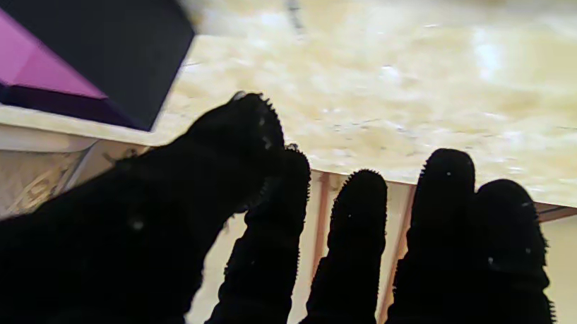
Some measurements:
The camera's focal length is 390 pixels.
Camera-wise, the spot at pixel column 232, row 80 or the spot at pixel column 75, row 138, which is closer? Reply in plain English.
From the camera's viewpoint, the closer of the spot at pixel column 232, row 80 and the spot at pixel column 75, row 138 is the spot at pixel column 232, row 80.

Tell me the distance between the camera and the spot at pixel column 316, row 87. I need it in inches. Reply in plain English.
The estimated depth of the spot at pixel column 316, row 87 from the camera is 11.0 inches.

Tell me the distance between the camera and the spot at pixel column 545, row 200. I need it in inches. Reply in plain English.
Judging by eye, the spot at pixel column 545, row 200 is 12.9 inches from the camera.

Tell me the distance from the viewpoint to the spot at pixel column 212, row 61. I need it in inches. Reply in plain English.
In this image, the depth of the spot at pixel column 212, row 61 is roughly 11.4 inches.

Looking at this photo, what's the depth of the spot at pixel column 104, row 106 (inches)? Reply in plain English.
Relative to the camera, the spot at pixel column 104, row 106 sits at a depth of 9.8 inches.

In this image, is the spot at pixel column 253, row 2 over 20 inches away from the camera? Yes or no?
No

